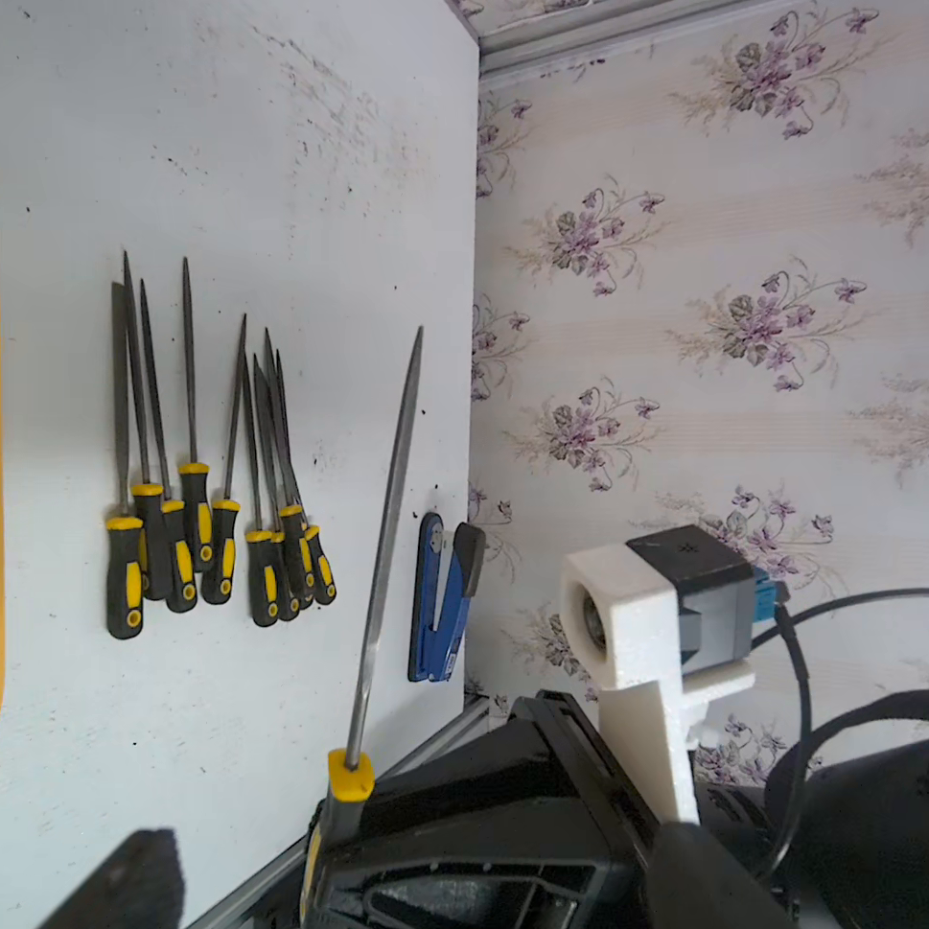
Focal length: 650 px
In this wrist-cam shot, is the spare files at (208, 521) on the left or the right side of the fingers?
Left
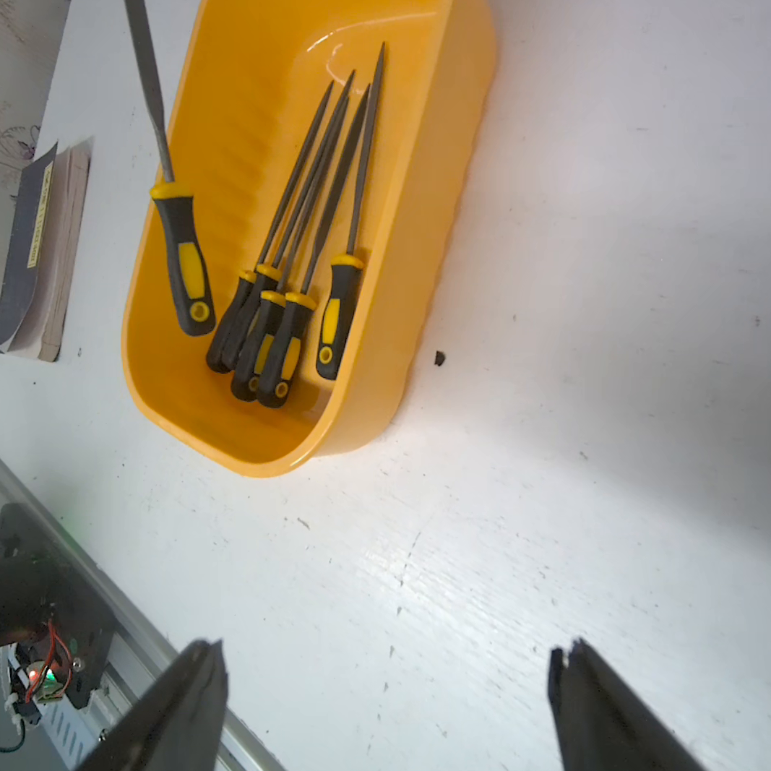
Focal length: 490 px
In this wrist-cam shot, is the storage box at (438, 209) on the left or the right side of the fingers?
Right
